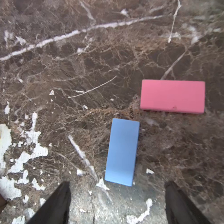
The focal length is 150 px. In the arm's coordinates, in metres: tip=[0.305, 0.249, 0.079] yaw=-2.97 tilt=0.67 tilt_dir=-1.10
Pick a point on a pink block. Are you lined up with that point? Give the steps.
Pink block: pixel (172, 96)
Going straight down, the gripper lands at: (129, 171)
Error right in the picture ≈ 0.043 m
Error up in the picture ≈ 0.069 m
Picture right, in the arm's axes = (cos(yaw), sin(yaw)) = (cos(-2.97), sin(-2.97)) = (-0.985, -0.171)
Picture up, in the arm's axes = (-sin(yaw), cos(yaw)) = (0.171, -0.985)
Move = error right * picture right + error up * picture up = 0.043 * (-0.985, -0.171) + 0.069 * (0.171, -0.985) = (-0.031, -0.075) m
Target = tip + move = (0.305, 0.249) + (-0.031, -0.075) = (0.274, 0.174) m
Length of the move = sqrt((-0.031)^2 + (-0.075)^2) = 0.081 m
Lined up (within 0.02 m)? 0.081 >= 0.02, so no
